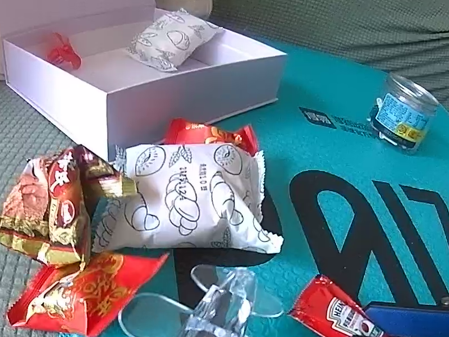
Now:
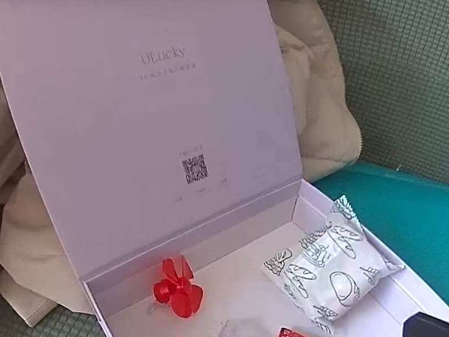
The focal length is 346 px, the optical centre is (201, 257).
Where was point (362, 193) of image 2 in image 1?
hidden
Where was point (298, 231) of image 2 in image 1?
hidden
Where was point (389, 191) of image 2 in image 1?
hidden
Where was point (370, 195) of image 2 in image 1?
hidden
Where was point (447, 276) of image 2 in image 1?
[284, 75]
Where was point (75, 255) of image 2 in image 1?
[4, 21]
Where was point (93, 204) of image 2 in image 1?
out of view
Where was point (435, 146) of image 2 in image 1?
[282, 19]
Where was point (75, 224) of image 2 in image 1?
[8, 4]
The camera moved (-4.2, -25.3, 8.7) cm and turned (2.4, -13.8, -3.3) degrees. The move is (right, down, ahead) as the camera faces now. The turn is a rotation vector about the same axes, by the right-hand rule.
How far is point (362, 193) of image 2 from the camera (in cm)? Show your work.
In image 1: hidden, so can't triangulate
Depth by eye: about 38.9 cm
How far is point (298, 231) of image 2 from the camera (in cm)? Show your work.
In image 1: hidden, so can't triangulate
Depth by eye: about 34.0 cm
